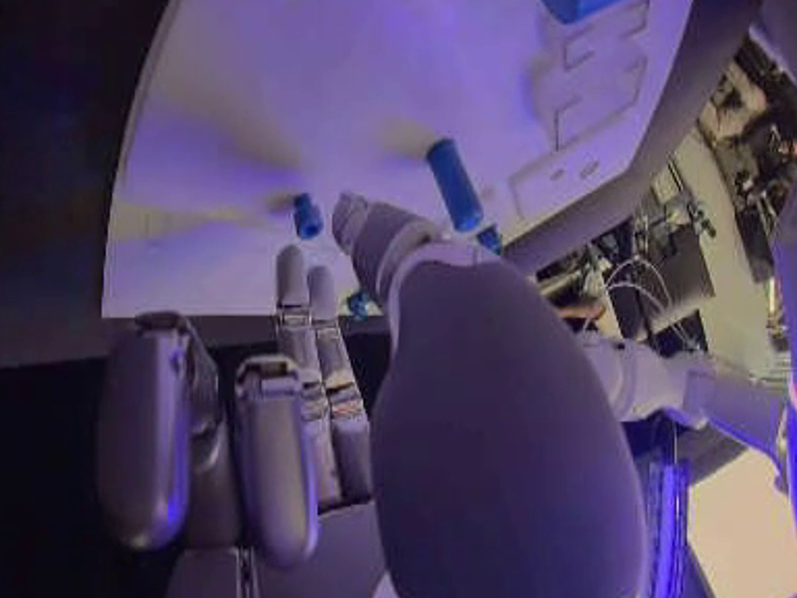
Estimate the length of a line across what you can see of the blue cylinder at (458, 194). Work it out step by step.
Actual size: about 4.3 cm
Endpoints: (437, 141), (473, 230)
Size in the image = sqrt((473 - 437)^2 + (230 - 141)^2) = 96 px
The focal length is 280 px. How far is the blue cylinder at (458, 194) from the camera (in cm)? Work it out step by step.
Distance = focal length * actual size / size in the image = 280 * 4.3 / 96 = 12.5 cm
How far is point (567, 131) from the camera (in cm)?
13.9
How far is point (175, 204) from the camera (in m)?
0.10
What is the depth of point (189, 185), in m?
0.10
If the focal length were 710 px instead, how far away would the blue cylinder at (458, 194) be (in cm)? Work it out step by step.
Distance = focal length * actual size / size in the image = 710 * 4.3 / 96 = 31.8 cm
